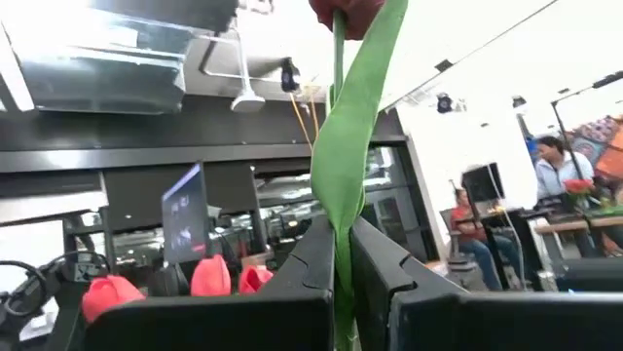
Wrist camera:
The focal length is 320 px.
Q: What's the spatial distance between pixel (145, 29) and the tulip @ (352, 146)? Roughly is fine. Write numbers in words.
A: Two hundred fifty-four centimetres.
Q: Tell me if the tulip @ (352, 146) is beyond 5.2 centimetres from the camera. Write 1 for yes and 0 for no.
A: 1
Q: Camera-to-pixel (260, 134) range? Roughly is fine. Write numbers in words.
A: Four hundred seven centimetres.
